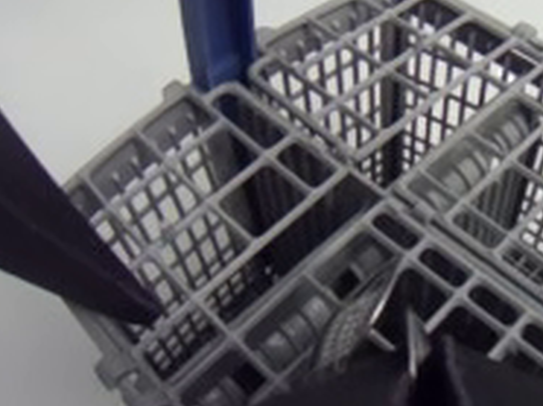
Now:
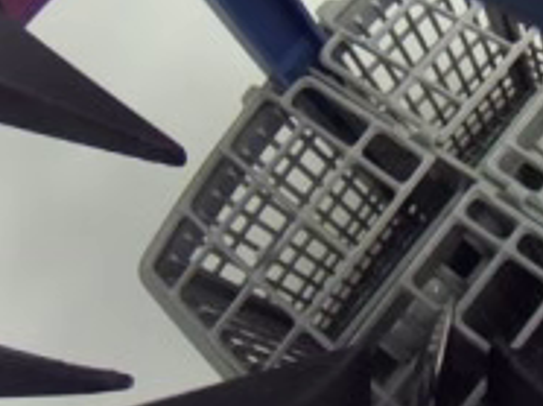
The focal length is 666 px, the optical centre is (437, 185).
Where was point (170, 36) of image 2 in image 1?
[44, 78]
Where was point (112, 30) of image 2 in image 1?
out of view
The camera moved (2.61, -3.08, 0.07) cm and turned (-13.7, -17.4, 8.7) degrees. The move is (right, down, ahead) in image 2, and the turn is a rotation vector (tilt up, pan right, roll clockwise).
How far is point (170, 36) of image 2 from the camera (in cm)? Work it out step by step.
Same point in image 1: (44, 78)
Lens distortion: too large to triangulate
Depth by eye ≈ 37.8 cm
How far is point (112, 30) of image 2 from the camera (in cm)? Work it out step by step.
Same point in image 1: out of view, so can't triangulate
Depth by eye ≈ 40.1 cm
